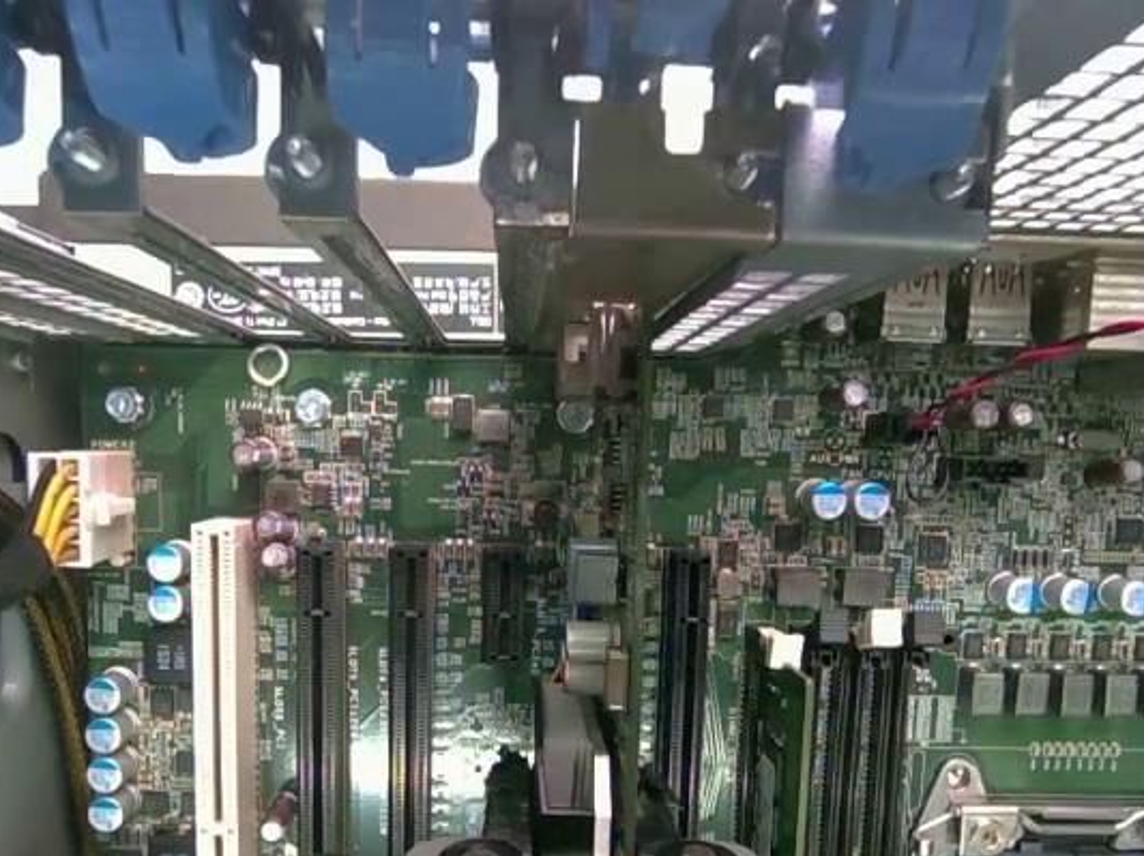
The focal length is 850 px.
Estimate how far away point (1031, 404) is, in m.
0.190
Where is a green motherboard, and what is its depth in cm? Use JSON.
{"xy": [387, 460], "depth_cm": 19.0}
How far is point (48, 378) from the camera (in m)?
0.184
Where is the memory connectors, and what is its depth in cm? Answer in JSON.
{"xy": [846, 741], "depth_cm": 19.4}
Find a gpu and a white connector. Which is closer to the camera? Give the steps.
Gpu: pixel (574, 829), depth ≈ 12.2 cm
White connector: pixel (217, 706), depth ≈ 18.3 cm
Comparison: 12.2 < 18.3
Answer: gpu
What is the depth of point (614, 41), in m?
0.072
